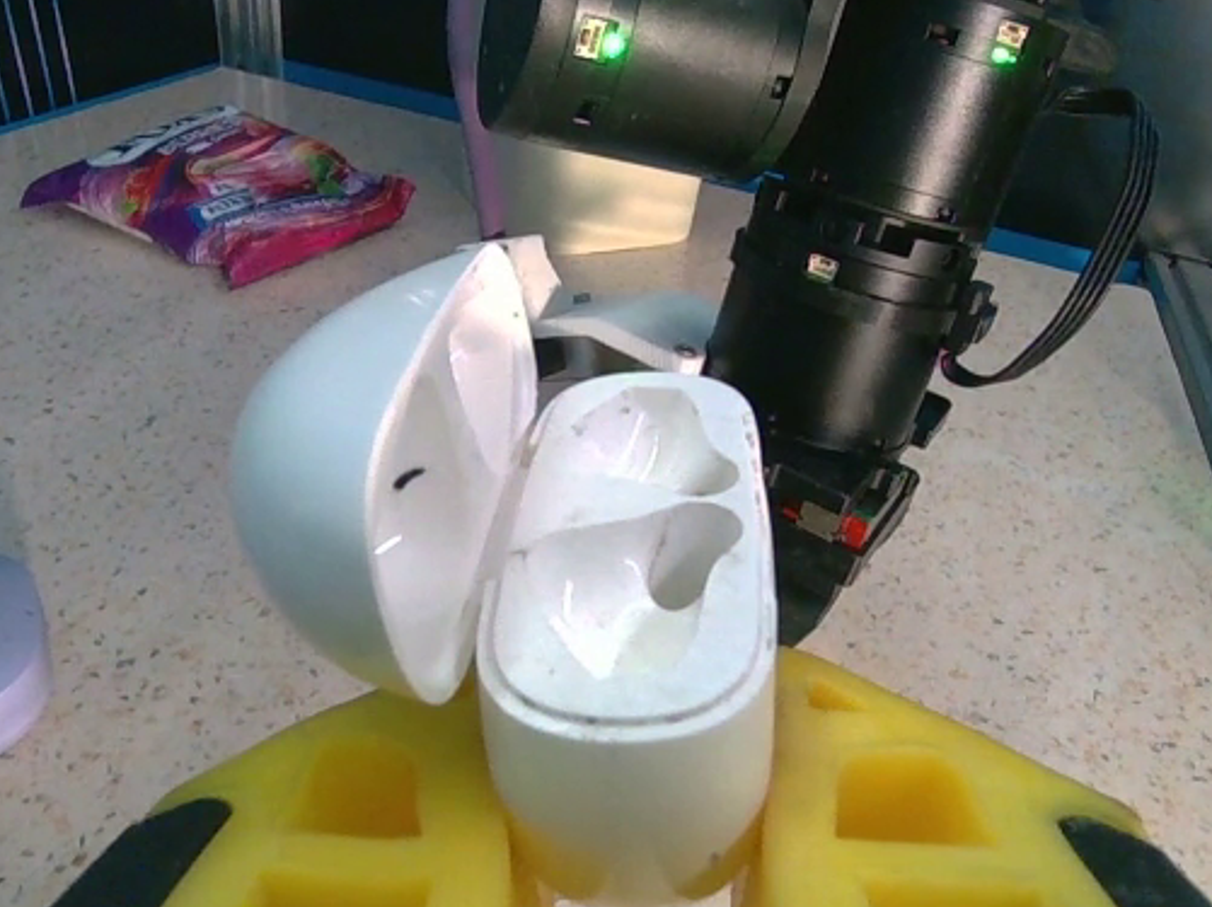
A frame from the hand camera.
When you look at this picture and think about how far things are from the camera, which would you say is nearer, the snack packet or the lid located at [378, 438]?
The lid, I think.
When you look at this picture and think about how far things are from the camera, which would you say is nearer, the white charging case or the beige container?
The white charging case, I think.
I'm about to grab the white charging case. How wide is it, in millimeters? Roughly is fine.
Roughly 44 mm.
